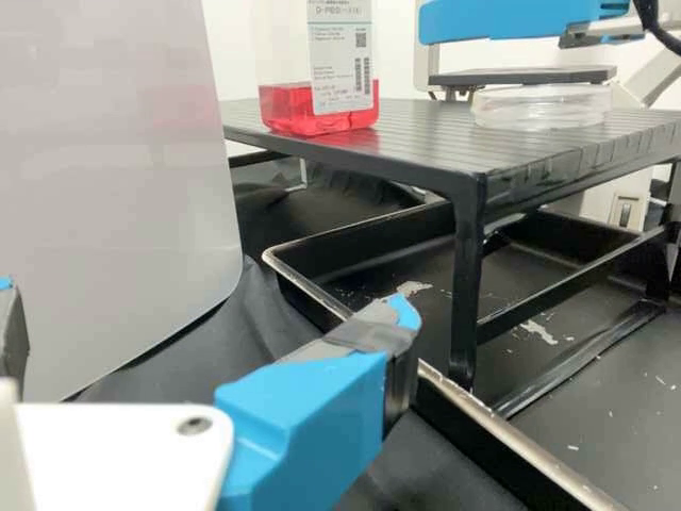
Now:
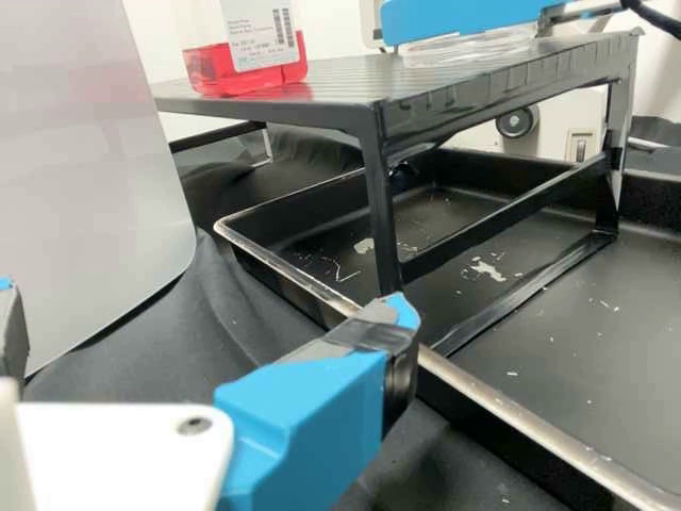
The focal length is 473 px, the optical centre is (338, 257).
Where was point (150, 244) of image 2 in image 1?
[201, 268]
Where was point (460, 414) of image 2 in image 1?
[529, 490]
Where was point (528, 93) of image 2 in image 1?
[611, 169]
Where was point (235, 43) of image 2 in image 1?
[317, 87]
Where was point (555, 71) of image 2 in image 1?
[637, 149]
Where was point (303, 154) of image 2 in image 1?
[339, 184]
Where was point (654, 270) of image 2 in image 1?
out of view
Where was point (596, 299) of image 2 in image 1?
[651, 374]
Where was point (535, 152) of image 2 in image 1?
[579, 211]
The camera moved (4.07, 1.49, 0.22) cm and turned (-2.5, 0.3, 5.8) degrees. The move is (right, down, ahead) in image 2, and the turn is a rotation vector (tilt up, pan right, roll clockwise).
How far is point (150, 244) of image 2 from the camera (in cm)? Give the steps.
Same point in image 1: (201, 268)
Lens distortion: small
Without the rotation = (201, 268) rotated by (2.5, -0.3, -5.8) degrees = (199, 261)
Parallax in x = 199 − 150 = 49 px
Pixels from centre = 199 − 338 = -139 px
Depth = (focal length × move right − pixels from centre × move ahead) / parallax = (473 × 4.07 − (-139) × 0.22) / 49 = (1925.11 − (-30.58)) / 49 = 1955.69 / 49 = 39.9 cm
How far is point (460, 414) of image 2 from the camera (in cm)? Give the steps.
Same point in image 1: (529, 490)
Lens distortion: small
Without the rotation = (529, 490) rotated by (2.5, -0.3, -5.8) degrees = (544, 445)
Parallax in x = 544 − 460 = 84 px
Pixels from centre = 544 − 338 = 206 px
Depth = (focal length × move right − pixels from centre × move ahead) / parallax = (473 × 4.07 − 206 × 0.22) / 84 = (1925.11 − 45.32) / 84 = 1879.79 / 84 = 22.4 cm
